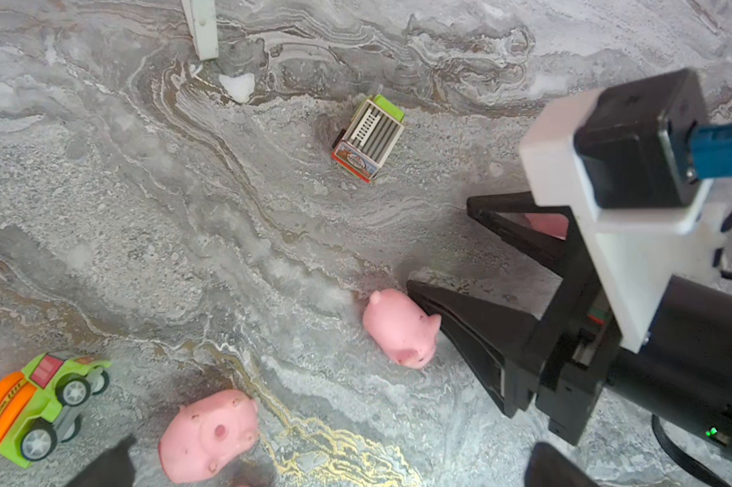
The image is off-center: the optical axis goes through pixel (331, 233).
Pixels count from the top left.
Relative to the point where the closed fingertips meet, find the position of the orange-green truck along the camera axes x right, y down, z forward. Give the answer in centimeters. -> -12.5, 2.2, 8.2
